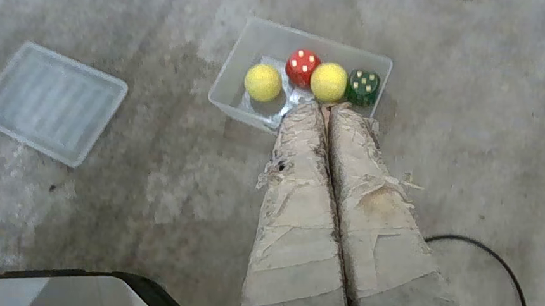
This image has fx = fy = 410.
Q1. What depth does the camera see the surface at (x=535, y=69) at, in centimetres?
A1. 69.7 cm

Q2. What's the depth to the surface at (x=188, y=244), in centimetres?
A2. 68.2 cm

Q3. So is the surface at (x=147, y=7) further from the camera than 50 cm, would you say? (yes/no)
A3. yes

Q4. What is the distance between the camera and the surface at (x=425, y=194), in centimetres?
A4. 65.3 cm

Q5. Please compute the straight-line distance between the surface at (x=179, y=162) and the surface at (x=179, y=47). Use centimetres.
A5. 24.1 cm

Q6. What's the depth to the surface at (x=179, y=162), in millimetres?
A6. 730 mm

